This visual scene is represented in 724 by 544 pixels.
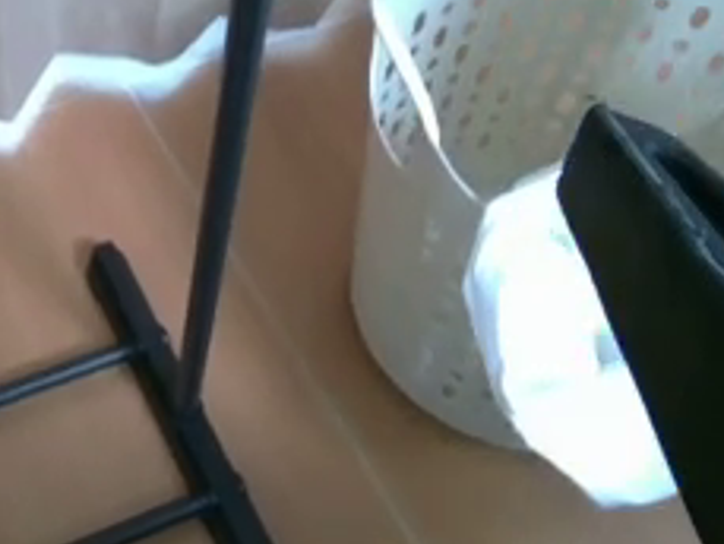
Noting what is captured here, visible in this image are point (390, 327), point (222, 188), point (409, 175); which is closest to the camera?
point (222, 188)

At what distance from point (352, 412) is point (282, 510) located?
0.125 metres

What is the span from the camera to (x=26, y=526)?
2.945 ft

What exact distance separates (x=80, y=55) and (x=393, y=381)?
20.15 inches

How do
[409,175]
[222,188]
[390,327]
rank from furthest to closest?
1. [390,327]
2. [409,175]
3. [222,188]

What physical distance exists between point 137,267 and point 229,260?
98 mm

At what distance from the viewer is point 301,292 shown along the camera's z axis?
43.54 inches

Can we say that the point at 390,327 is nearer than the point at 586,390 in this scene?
No

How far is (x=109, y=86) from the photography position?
120.8 cm

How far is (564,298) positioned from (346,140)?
53.5 cm

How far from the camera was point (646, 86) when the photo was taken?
1.094 metres

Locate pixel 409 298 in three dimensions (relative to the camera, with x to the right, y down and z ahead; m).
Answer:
(0.036, 0.021, 0.923)

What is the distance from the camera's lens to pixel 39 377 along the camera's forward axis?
0.960 metres

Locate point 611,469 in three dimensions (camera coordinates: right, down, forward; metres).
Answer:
(0.161, 0.131, 0.770)

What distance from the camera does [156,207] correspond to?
1126mm

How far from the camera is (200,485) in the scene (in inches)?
37.00

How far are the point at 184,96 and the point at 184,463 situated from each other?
47.5 centimetres

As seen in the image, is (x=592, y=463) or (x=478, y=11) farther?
(x=478, y=11)

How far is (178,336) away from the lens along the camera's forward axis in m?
1.040

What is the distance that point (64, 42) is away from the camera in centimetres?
113.4

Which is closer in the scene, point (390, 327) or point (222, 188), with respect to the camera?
point (222, 188)

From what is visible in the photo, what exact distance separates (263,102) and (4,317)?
42.3 centimetres

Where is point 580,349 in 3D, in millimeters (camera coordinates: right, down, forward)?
(142, 51, 771)
